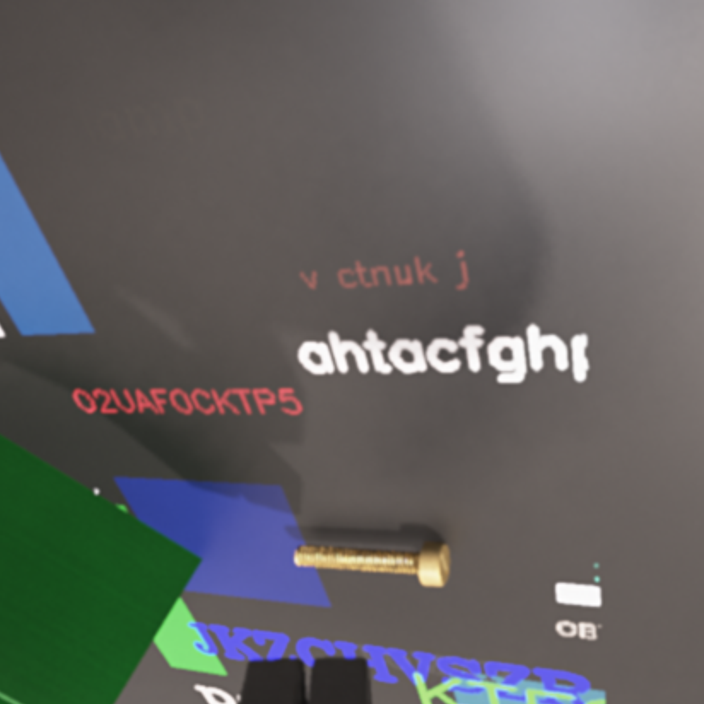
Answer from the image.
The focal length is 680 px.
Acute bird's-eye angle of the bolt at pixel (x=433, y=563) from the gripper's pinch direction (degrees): 15°
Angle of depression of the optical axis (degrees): 50°
